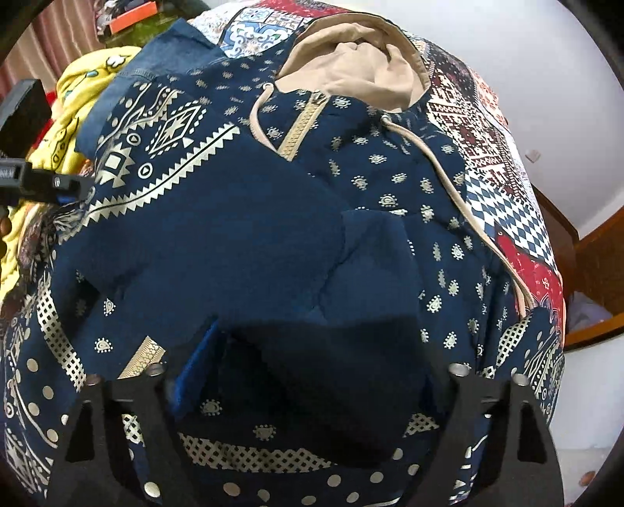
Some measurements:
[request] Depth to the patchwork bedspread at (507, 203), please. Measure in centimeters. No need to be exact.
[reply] 22 cm
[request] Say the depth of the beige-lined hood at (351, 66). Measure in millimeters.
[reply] 167 mm
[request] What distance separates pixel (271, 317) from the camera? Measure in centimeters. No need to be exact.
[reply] 10 cm
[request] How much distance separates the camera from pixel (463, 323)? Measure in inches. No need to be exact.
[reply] 5 in
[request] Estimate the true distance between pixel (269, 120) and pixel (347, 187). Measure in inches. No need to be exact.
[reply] 3 in
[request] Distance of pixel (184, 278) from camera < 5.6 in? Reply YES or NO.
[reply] YES
